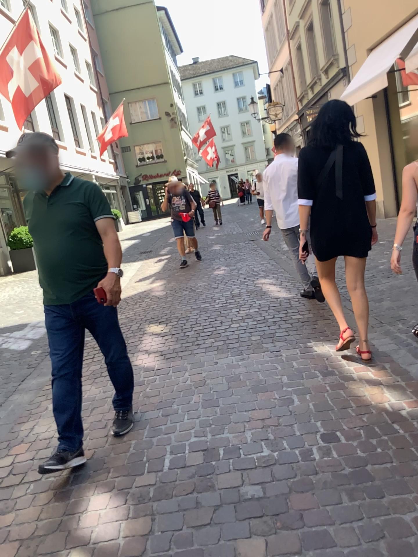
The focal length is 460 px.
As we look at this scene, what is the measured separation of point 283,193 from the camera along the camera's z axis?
4.70 m

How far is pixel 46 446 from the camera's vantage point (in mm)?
2688

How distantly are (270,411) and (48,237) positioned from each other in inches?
60.6

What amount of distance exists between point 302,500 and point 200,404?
1073mm

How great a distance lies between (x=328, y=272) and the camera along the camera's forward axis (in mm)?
3441

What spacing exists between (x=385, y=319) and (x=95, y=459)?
2.61 metres

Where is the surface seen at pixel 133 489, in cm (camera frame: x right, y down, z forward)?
(-35, 97, 211)

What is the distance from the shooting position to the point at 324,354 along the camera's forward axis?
3357 mm

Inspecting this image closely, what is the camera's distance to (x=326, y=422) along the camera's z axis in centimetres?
243

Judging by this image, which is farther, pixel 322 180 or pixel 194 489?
pixel 322 180

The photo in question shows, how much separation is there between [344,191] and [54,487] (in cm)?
235

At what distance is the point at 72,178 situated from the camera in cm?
258

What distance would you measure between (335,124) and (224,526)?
92.6 inches

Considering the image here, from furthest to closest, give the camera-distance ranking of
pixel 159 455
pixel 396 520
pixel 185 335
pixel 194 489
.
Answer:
pixel 185 335
pixel 159 455
pixel 194 489
pixel 396 520

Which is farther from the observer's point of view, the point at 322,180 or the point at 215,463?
the point at 322,180

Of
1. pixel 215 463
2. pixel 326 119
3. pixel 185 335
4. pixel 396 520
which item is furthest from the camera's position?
pixel 185 335

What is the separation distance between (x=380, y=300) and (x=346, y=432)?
93.0 inches

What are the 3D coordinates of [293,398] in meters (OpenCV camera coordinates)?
(0.50, 0.72, 2.74)

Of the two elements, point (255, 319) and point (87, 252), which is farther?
point (255, 319)

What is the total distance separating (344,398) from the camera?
266 centimetres

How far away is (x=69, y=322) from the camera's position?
2455 millimetres

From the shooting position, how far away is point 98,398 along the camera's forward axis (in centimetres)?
306

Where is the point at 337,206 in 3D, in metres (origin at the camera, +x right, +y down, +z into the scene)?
(0.82, -0.45, 2.98)
